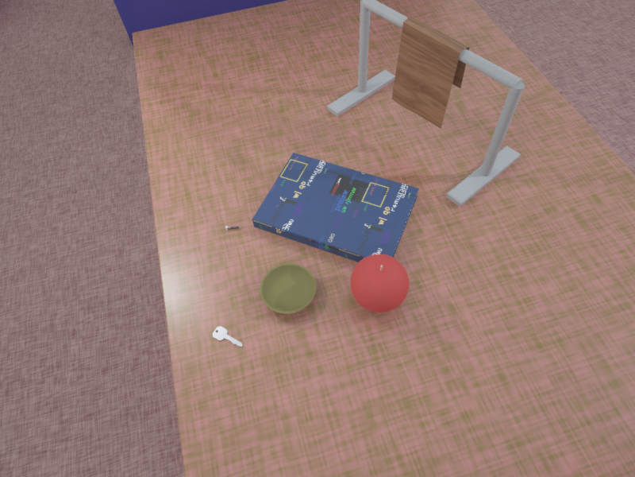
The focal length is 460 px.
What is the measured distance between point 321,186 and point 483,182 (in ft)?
0.894

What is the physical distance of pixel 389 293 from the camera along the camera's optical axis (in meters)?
0.604

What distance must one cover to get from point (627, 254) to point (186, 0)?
103.2cm

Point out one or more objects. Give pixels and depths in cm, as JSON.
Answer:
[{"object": "book", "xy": [336, 208], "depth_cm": 73.9}, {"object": "bowl", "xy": [288, 288], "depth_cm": 68.3}, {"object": "key", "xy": [225, 335], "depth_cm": 64.7}]

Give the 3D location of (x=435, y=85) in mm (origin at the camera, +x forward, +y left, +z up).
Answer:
(733, -189, 245)

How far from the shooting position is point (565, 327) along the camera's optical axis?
63.3cm

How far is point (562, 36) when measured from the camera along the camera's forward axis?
2312 mm

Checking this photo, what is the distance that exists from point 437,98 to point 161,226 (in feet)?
1.644

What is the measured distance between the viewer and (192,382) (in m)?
0.616

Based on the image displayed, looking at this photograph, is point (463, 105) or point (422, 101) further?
point (463, 105)

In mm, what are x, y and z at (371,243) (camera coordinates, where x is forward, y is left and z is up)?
(699, -83, -8)

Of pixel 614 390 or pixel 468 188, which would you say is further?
pixel 468 188

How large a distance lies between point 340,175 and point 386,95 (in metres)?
0.246

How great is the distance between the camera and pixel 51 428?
1.374 meters

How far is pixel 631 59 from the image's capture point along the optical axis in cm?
218.6

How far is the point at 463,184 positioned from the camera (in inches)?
30.17

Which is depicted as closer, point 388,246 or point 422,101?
point 388,246

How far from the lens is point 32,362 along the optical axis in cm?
149.2
